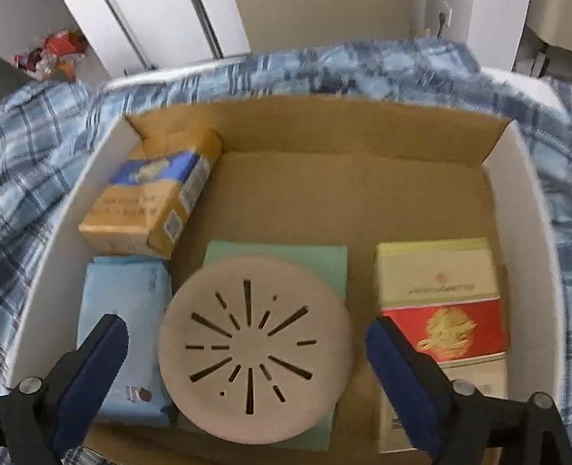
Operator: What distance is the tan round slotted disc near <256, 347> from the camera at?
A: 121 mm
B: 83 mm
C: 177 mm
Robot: A: 121 mm
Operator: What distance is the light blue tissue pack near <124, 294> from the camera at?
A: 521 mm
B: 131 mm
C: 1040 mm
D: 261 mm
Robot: B: 131 mm
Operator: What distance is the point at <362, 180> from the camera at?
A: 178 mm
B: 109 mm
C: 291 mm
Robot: A: 178 mm
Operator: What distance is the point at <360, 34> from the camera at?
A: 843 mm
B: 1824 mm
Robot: A: 843 mm
